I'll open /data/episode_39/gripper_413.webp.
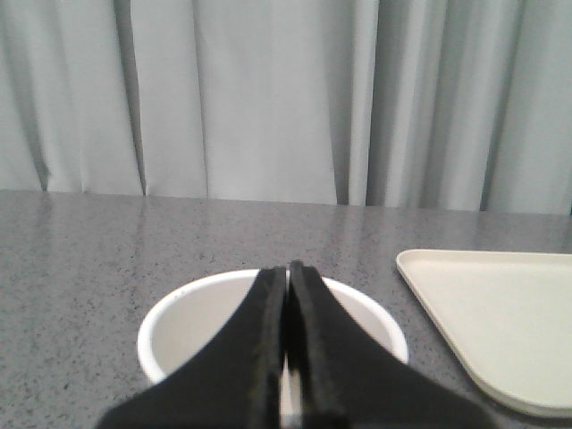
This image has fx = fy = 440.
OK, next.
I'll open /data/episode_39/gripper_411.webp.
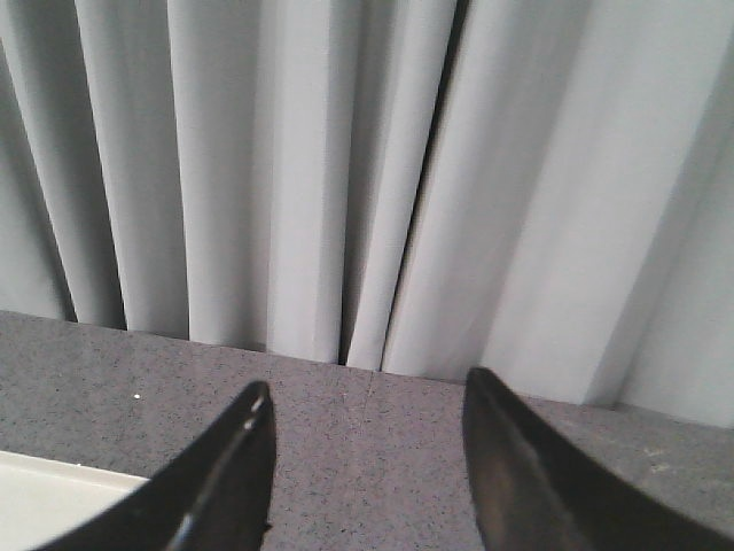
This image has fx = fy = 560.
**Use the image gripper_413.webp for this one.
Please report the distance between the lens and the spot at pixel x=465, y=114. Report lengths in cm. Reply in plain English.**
The depth is 63.4 centimetres.

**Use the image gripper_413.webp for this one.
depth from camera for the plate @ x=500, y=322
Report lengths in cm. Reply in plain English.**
It's roughly 34.2 centimetres from the lens.

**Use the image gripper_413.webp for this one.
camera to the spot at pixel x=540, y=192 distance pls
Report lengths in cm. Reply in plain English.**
Maybe 66.5 centimetres.

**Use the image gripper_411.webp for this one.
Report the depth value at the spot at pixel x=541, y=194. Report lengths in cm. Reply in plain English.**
58.5 centimetres or so.

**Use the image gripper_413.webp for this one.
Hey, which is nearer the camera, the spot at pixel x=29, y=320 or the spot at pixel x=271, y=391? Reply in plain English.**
It looks like the spot at pixel x=271, y=391 is nearer.

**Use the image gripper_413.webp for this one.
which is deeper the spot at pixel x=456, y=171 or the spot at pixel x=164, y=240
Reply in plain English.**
It's the spot at pixel x=456, y=171.

